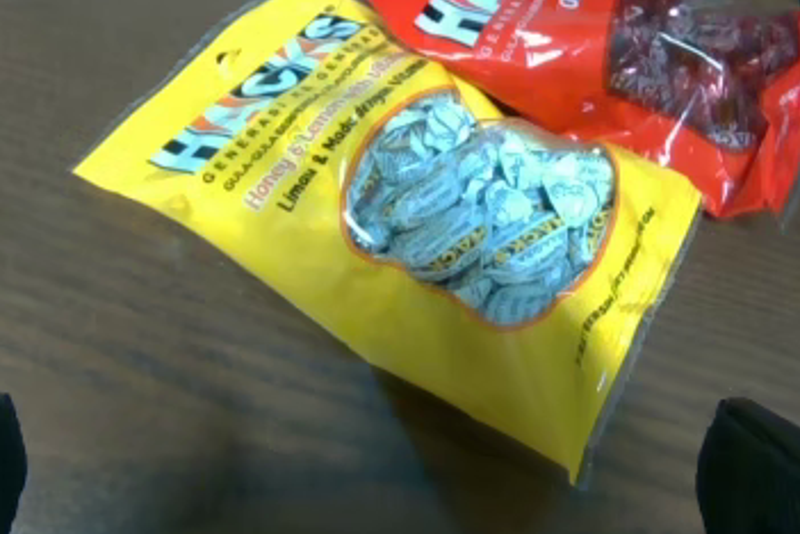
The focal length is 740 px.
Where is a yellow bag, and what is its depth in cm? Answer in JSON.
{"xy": [484, 238], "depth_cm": 18.8}
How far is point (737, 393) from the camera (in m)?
0.22
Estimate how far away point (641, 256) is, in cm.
20.1
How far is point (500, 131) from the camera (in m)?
0.20
